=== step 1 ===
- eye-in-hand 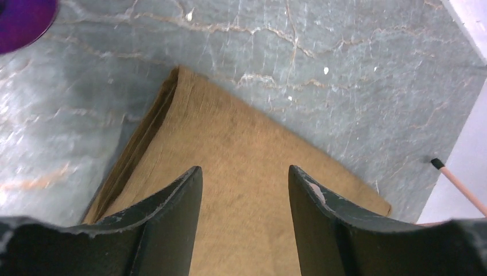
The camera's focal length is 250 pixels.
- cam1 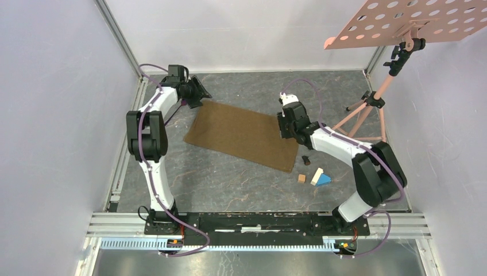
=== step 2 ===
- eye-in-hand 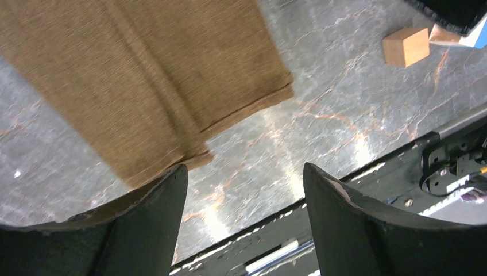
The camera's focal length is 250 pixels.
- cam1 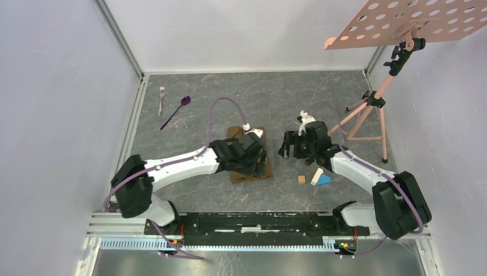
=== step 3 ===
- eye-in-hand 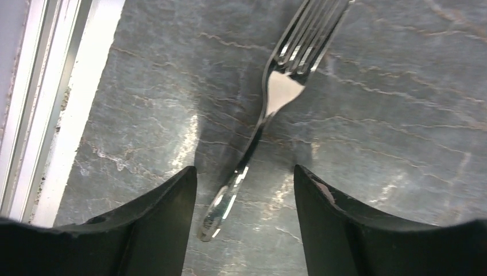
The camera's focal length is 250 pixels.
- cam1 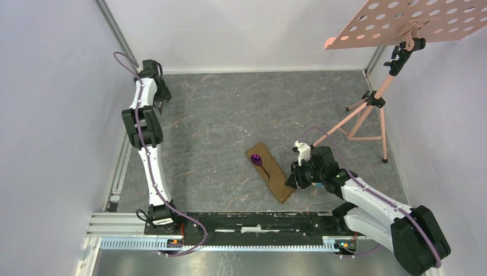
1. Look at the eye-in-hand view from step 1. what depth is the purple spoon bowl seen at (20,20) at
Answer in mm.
115 mm.
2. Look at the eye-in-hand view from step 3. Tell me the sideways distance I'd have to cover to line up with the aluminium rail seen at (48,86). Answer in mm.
113 mm to the left.
